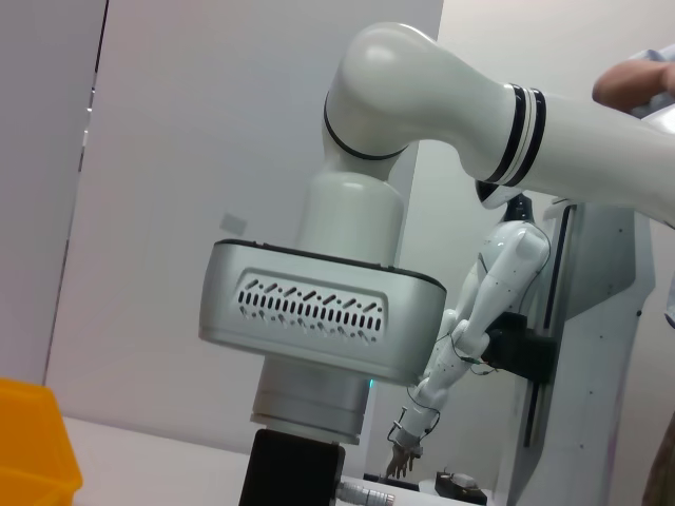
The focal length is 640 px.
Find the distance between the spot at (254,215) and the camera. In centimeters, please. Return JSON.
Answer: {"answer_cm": 78}
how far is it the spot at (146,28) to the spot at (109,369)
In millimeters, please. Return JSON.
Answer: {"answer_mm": 418}
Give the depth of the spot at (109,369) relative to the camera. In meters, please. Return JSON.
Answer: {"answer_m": 0.79}
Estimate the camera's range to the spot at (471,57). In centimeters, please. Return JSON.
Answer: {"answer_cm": 250}
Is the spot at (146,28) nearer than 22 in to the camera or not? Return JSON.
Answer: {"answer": false}
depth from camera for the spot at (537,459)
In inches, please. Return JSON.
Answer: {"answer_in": 77}
